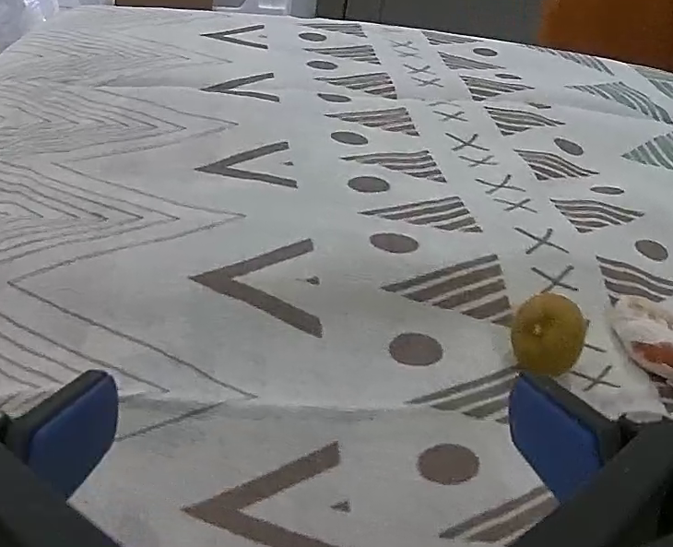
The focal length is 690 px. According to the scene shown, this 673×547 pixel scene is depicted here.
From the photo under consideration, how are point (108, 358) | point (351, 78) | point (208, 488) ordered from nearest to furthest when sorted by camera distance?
point (208, 488), point (108, 358), point (351, 78)

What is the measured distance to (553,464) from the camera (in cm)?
11.9

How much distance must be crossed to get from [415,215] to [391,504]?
5.18 inches

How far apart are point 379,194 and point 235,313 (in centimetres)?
9.5

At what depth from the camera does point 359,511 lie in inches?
6.79

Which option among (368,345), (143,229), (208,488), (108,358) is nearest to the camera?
(208,488)

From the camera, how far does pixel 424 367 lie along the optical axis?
0.217m

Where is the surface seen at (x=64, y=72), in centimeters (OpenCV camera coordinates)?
(-15.1, -10.9, 34.7)

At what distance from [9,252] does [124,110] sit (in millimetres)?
123

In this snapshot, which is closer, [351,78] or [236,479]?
[236,479]

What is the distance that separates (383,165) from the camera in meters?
0.307

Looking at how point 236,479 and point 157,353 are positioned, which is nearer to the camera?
point 236,479

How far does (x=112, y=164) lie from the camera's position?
281mm

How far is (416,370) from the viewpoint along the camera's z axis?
0.215 metres

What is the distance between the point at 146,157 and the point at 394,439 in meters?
0.170

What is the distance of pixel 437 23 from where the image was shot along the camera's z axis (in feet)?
5.341

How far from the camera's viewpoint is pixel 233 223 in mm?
254

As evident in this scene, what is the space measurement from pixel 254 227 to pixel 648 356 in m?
0.151

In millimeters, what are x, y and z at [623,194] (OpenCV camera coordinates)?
(142, -37, 317)

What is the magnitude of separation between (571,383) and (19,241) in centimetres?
19.8

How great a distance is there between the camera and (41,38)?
38.6 centimetres

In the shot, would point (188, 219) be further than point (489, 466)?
Yes

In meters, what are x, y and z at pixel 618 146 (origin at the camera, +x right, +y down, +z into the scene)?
(0.162, -0.070, 0.365)
